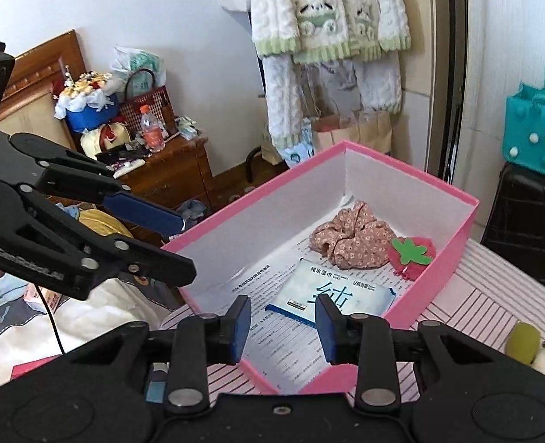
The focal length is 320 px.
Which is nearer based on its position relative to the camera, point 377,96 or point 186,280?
point 186,280

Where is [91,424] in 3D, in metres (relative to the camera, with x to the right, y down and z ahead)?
(-0.032, 0.036, 0.043)

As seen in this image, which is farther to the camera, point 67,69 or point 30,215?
point 67,69

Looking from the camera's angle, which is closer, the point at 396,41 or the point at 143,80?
the point at 396,41

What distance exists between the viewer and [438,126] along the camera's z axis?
4.009ft

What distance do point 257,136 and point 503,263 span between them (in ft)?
4.937

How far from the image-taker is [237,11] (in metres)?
1.254

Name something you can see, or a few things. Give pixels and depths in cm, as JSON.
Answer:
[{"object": "printed paper", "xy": [282, 353], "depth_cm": 32.8}, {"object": "striped counter", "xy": [501, 290], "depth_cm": 33.5}]

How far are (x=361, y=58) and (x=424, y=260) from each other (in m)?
0.891

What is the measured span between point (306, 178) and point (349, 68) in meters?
1.127

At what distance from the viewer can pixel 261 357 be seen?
1.075 feet

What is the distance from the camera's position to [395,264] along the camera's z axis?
37.6 cm

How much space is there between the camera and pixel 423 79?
110.0 cm

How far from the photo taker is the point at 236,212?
0.366 m

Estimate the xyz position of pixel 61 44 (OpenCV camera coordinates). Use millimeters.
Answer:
(-824, -690, 936)

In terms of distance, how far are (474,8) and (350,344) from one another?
1098mm

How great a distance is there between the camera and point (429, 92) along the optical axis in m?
1.114

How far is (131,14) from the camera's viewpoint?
1064mm
